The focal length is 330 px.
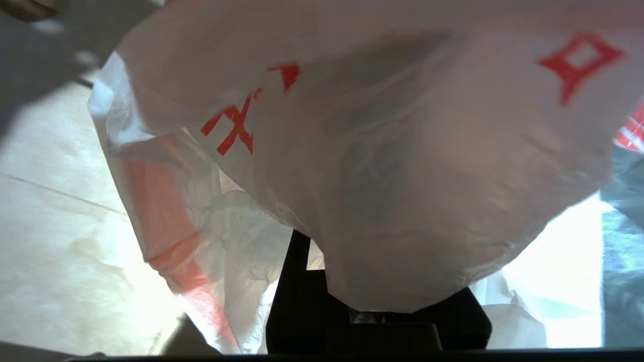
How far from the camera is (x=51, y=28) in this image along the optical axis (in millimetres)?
277

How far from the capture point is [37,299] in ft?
1.296

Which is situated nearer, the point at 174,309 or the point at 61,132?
the point at 61,132

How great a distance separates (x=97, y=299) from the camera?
16.07 inches

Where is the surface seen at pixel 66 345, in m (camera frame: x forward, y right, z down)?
(0.431, -0.339, 0.214)

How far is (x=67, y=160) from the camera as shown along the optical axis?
1.078 feet

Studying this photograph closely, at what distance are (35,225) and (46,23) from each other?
0.702 feet

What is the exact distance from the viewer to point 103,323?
1.396 feet

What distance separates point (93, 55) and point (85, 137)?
3.22 inches

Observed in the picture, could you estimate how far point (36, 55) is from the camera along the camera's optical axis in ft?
0.933

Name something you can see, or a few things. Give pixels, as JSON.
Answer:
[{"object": "bag", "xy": [402, 176]}]

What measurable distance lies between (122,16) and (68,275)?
0.998 feet

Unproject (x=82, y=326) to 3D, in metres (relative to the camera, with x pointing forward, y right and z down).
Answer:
(0.423, -0.312, 0.185)

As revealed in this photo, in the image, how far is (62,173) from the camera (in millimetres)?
334

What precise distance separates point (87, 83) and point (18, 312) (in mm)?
310

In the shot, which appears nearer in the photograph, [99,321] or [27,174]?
[27,174]

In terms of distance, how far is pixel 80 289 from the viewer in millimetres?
398
